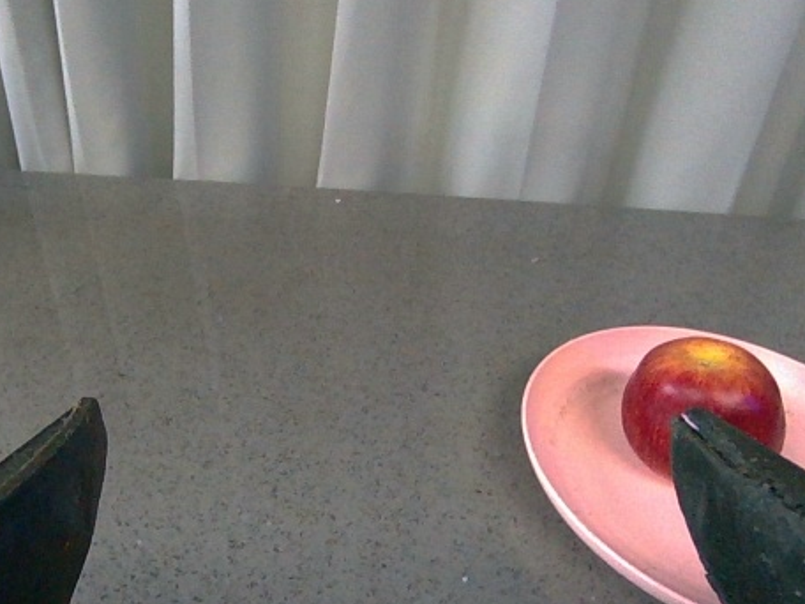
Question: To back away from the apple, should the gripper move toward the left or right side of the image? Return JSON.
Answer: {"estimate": "left"}

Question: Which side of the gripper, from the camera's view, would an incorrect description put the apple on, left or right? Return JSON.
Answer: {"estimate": "left"}

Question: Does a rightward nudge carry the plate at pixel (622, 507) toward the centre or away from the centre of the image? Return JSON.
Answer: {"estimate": "away from the centre"}

